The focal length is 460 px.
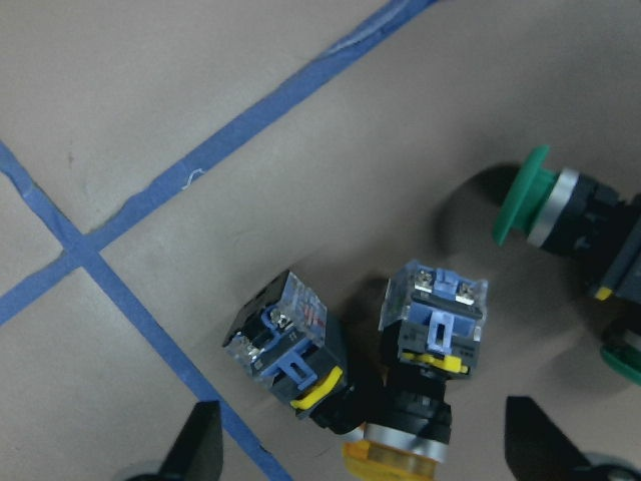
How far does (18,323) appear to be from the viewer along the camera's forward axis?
0.209 metres

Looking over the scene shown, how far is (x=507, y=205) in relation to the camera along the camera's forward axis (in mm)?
158

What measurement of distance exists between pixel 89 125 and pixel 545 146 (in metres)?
0.172

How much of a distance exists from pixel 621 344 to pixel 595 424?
51 millimetres

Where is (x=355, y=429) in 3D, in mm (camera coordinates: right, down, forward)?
(12, 73, 182)

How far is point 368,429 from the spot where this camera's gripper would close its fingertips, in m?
0.008

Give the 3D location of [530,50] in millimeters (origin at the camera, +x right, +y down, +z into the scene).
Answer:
(77, -72, 173)

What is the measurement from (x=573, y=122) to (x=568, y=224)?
0.051 meters

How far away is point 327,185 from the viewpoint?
189mm

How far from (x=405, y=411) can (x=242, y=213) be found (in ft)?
0.324

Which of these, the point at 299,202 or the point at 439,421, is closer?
the point at 439,421

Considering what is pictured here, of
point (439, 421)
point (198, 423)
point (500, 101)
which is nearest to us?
point (198, 423)

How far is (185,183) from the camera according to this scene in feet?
0.624

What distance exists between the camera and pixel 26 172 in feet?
0.626

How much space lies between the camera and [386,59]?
0.176 metres

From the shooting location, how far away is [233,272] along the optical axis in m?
0.200

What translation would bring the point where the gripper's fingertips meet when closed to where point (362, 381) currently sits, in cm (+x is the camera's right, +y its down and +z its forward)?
(0.3, -0.3, 2.2)

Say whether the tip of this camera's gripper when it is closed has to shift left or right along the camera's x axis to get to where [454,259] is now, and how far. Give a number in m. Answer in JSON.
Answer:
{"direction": "right", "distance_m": 0.043}

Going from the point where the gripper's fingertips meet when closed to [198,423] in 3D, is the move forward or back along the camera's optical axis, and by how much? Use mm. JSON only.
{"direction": "back", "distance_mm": 30}

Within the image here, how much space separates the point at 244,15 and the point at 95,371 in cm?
16.8

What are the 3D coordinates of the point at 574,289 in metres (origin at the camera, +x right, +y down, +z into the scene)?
(0.107, 0.020, 0.198)

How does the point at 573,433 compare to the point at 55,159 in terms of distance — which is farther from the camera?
the point at 573,433

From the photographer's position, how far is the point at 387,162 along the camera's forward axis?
0.186 meters

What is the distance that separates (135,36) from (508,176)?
0.154m

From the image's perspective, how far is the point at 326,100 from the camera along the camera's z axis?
0.591 feet

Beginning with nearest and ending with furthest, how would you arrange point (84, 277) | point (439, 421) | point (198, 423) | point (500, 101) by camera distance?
point (198, 423), point (439, 421), point (500, 101), point (84, 277)

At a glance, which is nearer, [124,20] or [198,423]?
[198,423]
